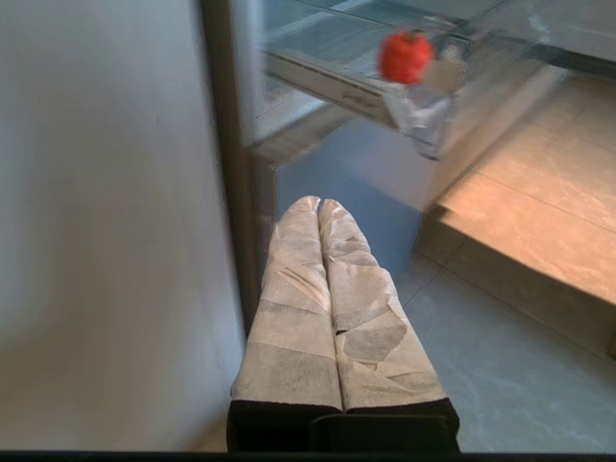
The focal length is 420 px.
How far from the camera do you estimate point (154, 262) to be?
58.4 centimetres

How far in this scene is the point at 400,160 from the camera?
0.910 meters

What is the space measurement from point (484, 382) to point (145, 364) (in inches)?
37.87

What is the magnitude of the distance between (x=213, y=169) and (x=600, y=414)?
1.249 metres

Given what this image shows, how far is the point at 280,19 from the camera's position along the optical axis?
61.5 centimetres

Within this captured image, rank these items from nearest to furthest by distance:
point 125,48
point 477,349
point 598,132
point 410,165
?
1. point 125,48
2. point 410,165
3. point 477,349
4. point 598,132

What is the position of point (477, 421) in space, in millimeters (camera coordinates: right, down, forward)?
(446, 508, 1151)

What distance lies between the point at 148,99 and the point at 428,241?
1322 millimetres

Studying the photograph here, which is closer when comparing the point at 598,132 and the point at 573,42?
the point at 573,42

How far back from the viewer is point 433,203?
5.723 feet

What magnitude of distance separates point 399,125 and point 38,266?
1.424 feet

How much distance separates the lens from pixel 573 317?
1406 mm

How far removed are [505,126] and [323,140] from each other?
1595mm

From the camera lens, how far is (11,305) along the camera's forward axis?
440mm

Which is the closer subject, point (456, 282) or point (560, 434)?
point (560, 434)

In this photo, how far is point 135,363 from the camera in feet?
2.211

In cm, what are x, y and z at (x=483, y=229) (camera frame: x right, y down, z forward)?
(66.1, -0.7, 166.6)

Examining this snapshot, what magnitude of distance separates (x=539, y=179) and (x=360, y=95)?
5.505 ft

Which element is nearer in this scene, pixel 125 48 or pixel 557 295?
pixel 125 48

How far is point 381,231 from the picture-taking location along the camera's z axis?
1.047 meters

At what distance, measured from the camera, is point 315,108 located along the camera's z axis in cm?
67.5

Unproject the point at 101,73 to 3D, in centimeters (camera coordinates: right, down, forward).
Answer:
(-19.8, -15.0, 38.9)

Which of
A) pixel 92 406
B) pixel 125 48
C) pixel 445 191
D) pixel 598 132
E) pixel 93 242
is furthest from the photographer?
pixel 598 132
